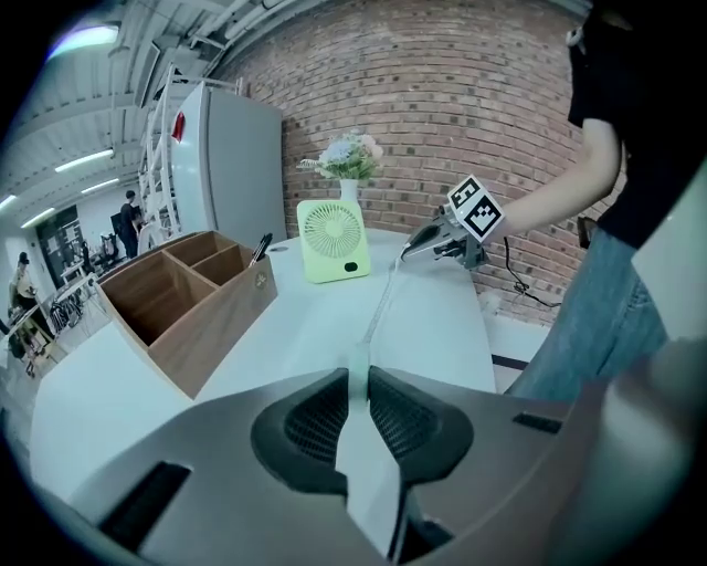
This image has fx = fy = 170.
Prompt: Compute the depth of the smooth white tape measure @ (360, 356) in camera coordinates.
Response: I'd estimate 11.5 cm.

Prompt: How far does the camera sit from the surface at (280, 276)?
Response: It's about 33.2 cm away.

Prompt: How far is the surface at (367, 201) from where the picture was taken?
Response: It's roughly 87.7 cm from the lens.

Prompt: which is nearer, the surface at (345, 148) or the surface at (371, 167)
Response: The surface at (345, 148) is closer.

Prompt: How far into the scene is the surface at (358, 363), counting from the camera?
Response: It's 11.2 cm away.

